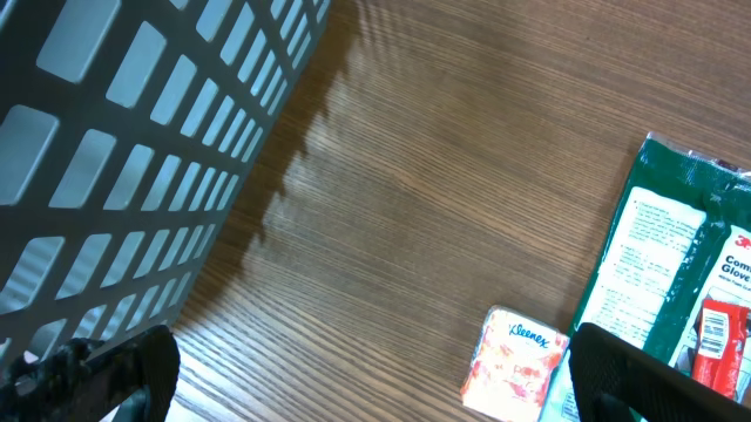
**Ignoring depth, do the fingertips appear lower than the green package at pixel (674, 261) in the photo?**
yes

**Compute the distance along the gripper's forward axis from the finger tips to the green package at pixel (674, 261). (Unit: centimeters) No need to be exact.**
16 cm

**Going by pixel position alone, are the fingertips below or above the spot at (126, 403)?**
above

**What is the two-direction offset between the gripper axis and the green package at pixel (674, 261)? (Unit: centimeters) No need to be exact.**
right 22 cm / down 8 cm

